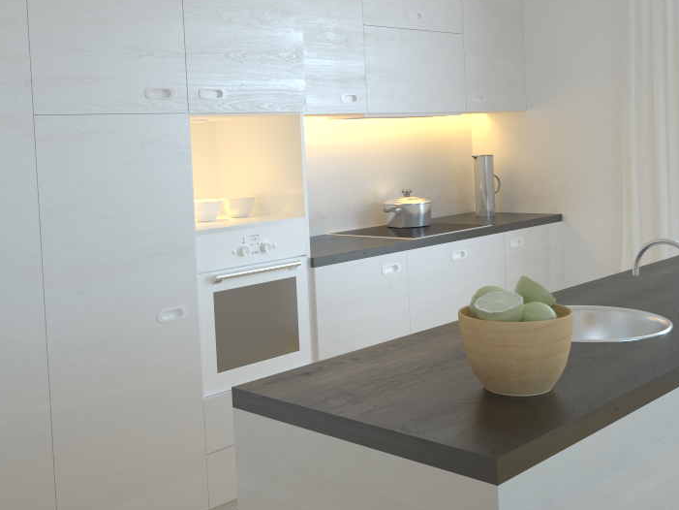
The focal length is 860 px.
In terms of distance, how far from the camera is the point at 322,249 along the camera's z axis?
3.80 meters

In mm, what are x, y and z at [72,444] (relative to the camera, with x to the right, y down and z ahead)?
(-863, 609, 2786)

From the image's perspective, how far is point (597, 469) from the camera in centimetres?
151

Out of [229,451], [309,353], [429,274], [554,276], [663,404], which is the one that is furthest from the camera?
[554,276]

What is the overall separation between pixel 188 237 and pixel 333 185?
59.2 inches

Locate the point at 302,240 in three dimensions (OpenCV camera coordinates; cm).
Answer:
(-15, -6, 352)

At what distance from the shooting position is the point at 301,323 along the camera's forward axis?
11.6ft

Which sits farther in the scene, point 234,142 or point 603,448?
point 234,142

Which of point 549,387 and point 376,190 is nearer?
point 549,387

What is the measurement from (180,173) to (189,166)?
5 centimetres

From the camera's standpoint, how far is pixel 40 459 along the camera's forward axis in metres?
2.71

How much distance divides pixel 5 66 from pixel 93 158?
41 centimetres

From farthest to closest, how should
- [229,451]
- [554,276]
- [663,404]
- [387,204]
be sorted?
[554,276]
[387,204]
[229,451]
[663,404]

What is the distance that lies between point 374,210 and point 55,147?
7.57 feet

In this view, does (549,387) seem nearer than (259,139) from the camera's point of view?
Yes

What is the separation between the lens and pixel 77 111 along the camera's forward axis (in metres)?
2.71

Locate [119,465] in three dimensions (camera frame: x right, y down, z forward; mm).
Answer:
(-741, 706, 2924)

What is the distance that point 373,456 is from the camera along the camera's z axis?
57.3 inches

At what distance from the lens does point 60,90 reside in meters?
2.66

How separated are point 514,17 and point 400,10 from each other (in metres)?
1.04

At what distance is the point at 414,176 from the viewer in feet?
16.2

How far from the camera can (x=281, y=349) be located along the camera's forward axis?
11.4 ft

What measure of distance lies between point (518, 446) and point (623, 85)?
3.65m
